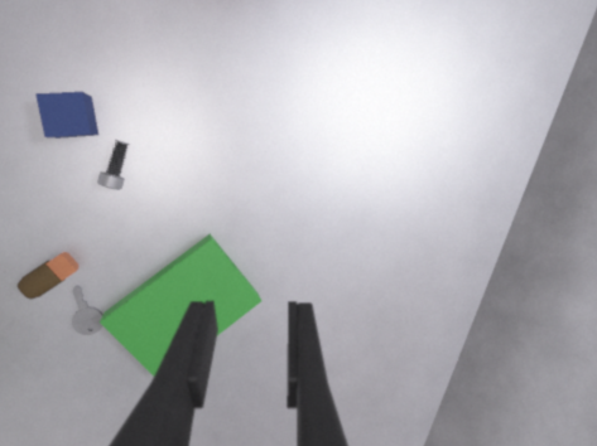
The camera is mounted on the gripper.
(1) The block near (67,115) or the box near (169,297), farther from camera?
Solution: The box.
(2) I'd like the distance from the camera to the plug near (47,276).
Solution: 30.4 cm.
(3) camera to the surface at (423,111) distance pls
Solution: 38.2 cm.
